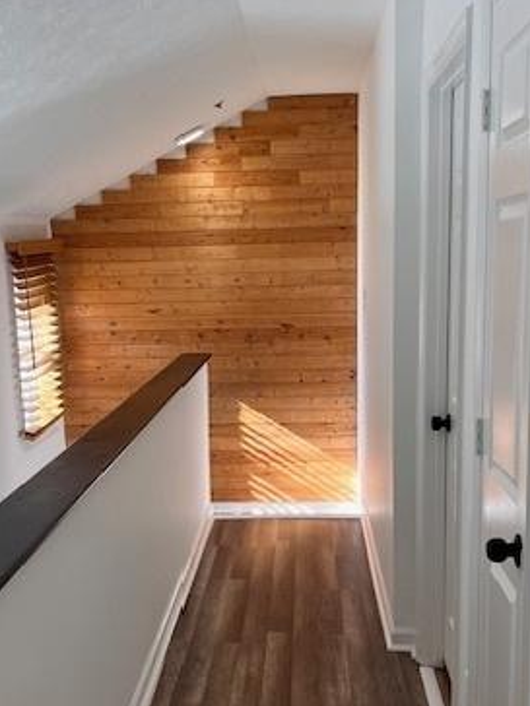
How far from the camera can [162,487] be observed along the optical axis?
357cm

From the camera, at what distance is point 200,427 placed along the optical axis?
4915 millimetres

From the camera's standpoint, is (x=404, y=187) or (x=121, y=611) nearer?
(x=121, y=611)

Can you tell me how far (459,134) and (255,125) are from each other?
9.11 ft

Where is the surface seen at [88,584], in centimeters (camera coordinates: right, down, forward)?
(-46, 60, 226)

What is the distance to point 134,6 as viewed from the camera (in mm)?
2663

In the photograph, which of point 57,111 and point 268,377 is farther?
point 268,377

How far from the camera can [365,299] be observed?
480cm

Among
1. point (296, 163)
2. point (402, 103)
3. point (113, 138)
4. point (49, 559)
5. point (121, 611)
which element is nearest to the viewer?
point (49, 559)

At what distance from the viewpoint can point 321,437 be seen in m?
5.58

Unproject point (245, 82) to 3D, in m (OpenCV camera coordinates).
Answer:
(-0.10, -1.39, 4.66)

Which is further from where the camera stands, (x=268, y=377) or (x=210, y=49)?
(x=268, y=377)

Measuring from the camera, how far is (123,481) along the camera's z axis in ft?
9.08

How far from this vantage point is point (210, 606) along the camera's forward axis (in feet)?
12.6

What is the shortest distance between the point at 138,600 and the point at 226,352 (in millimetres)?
2788

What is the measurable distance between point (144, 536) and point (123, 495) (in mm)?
405

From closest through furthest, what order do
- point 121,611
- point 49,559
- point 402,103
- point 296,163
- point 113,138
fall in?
point 49,559
point 121,611
point 402,103
point 113,138
point 296,163

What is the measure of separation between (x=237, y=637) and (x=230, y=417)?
88.8 inches

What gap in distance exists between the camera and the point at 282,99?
5.42m

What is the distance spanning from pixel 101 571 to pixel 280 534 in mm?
2601

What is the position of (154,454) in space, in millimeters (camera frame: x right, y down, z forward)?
(-427, 394, 3395)

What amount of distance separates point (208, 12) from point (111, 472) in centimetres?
166

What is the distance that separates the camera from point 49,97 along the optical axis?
118 inches
